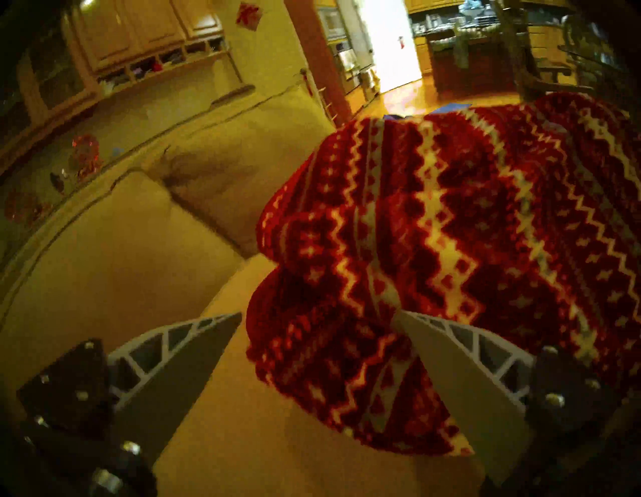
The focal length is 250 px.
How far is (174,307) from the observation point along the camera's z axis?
361 mm

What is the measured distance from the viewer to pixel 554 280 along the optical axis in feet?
0.420

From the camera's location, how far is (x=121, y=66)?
123.0cm

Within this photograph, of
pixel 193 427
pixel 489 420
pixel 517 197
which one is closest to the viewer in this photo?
pixel 489 420

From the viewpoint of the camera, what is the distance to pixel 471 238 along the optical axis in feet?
0.506

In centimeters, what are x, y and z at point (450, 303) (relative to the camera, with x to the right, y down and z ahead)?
(7.3, 3.1, 13.1)

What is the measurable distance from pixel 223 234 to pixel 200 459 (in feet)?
1.386

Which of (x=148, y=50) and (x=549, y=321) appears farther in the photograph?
(x=148, y=50)

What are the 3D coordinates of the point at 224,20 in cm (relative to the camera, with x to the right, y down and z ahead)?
(-97.1, -232.7, 200.9)

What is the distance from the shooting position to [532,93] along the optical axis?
3.382ft

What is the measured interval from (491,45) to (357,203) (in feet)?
12.879

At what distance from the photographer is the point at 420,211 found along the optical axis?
0.166 metres

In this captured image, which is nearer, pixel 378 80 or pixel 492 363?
pixel 492 363

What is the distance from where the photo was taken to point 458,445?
12.2cm

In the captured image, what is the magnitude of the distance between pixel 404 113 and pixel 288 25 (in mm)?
1777

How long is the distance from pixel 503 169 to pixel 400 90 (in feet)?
16.346

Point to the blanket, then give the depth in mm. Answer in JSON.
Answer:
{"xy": [451, 225], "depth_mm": 160}

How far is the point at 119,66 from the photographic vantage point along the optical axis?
47.79 inches
